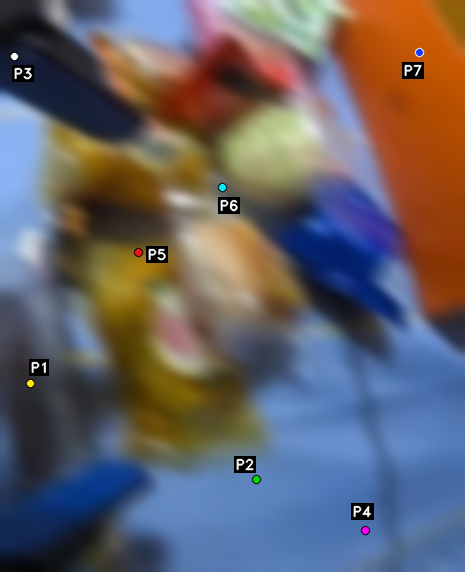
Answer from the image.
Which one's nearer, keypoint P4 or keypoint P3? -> keypoint P3
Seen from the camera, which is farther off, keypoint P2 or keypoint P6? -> keypoint P6
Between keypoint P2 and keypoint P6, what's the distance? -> approx. 165 millimeters
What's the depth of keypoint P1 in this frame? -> approx. 153 millimeters
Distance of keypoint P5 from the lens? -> approx. 209 millimeters
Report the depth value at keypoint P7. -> approx. 257 millimeters
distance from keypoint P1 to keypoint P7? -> approx. 326 millimeters
